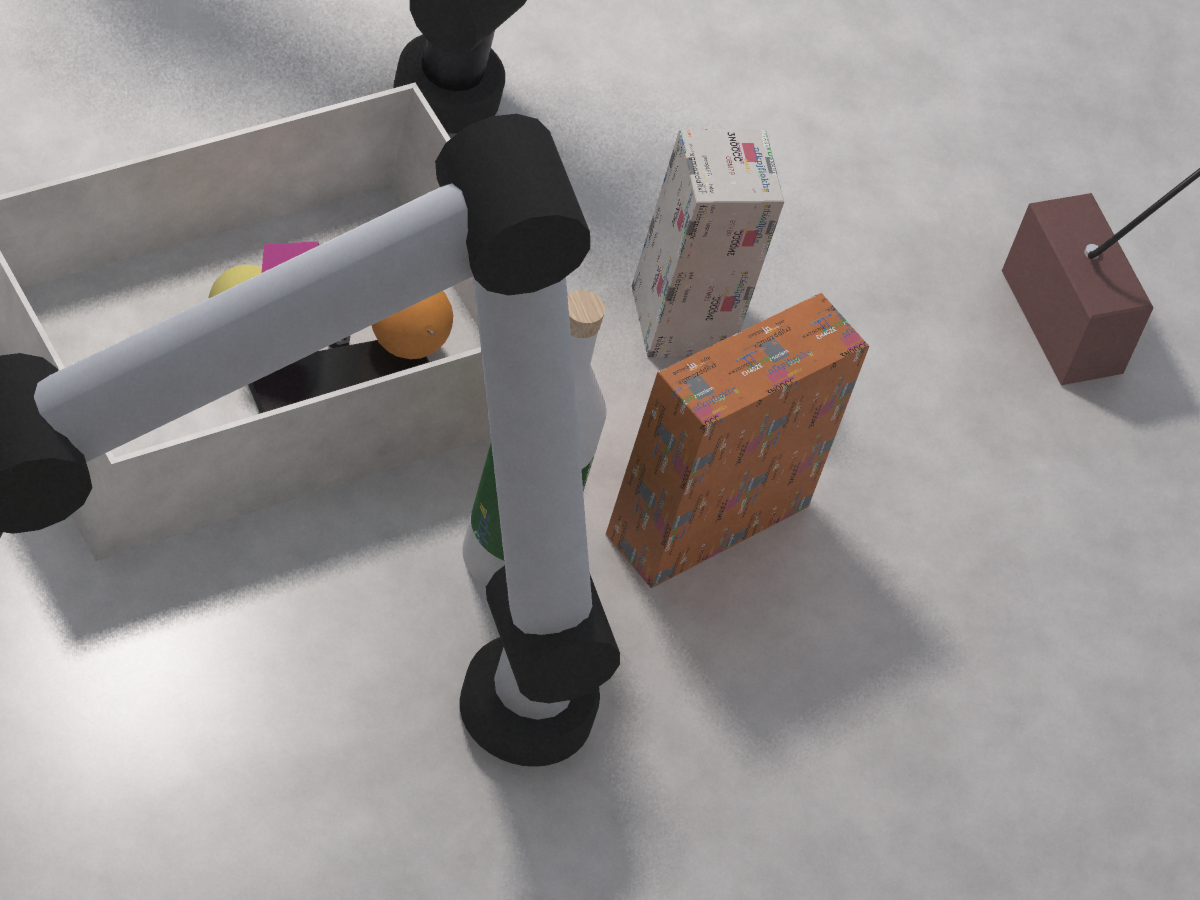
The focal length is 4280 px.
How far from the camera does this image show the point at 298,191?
11.153ft

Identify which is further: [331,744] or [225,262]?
[225,262]

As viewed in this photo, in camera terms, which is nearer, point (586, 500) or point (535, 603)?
point (535, 603)

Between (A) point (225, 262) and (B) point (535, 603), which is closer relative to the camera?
(B) point (535, 603)

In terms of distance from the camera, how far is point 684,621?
3249mm

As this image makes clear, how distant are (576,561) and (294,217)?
0.561 metres

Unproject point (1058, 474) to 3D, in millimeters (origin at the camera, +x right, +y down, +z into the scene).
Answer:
(365, 20, 3407)

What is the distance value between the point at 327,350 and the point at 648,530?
301mm

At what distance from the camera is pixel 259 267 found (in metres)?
3.308

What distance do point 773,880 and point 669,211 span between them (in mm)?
544

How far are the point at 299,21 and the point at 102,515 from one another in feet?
1.932

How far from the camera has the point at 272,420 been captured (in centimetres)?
314.7

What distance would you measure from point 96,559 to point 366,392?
0.236m

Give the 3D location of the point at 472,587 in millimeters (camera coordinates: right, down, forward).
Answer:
(-96, 104, 3230)

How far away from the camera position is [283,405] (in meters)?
3.288

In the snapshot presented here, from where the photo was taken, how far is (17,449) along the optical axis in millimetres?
2621

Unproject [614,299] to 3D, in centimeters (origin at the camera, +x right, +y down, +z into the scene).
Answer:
(1.2, -12.1, 343.0)

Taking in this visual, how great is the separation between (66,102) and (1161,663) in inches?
38.65

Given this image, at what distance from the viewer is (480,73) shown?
3485 millimetres

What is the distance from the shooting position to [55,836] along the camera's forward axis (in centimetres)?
302.9

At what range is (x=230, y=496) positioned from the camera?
3202 mm
